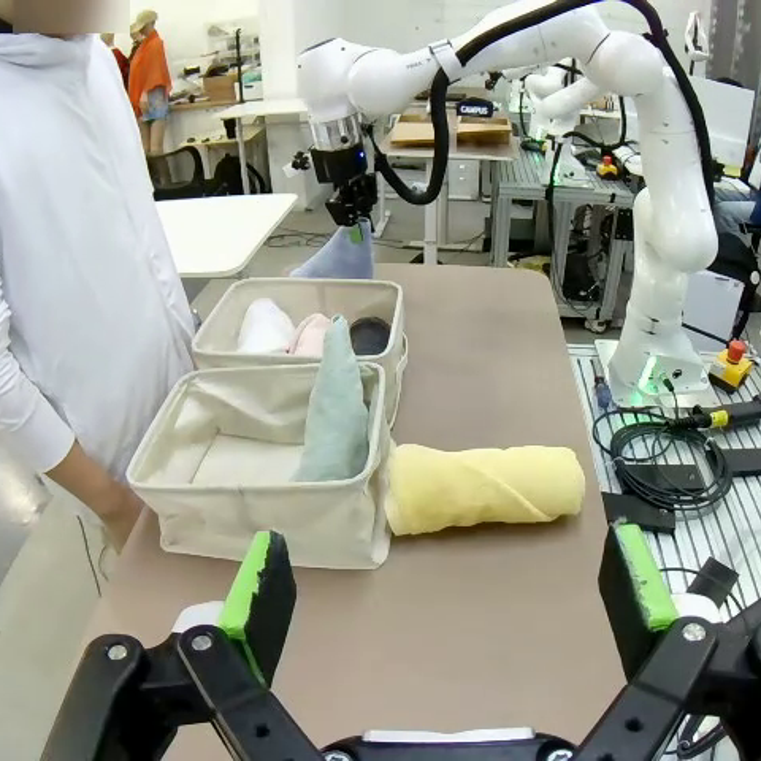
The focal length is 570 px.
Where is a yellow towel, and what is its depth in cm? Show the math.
Location: (527, 484)
Opposite edges: (392, 490), (584, 490)
Apparent span = 584 − 392 = 192 px
True span ≈ 22.1 cm
Depth = focal length × true span ÷ apparent span = 570 × 22.1 ÷ 192 = 65.6 cm
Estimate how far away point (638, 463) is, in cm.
95.2
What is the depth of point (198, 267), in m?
1.296
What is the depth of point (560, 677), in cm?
51.6
